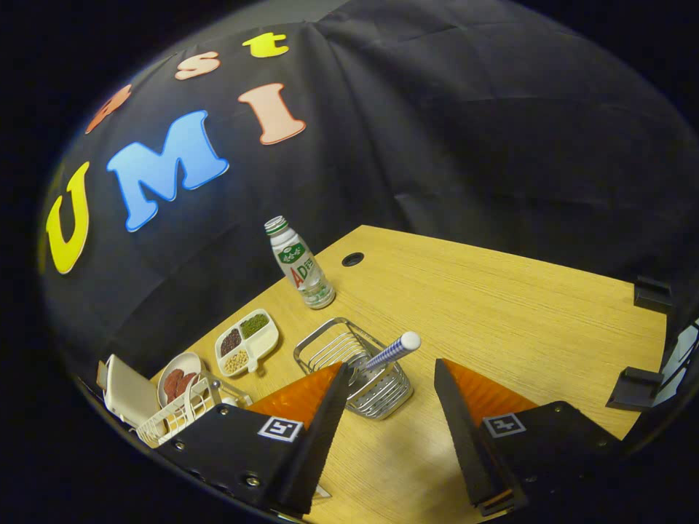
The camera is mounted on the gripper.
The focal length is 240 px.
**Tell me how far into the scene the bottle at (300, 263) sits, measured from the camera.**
about 376 mm

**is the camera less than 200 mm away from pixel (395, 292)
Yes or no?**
no

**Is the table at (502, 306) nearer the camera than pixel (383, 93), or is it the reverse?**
the table at (502, 306)

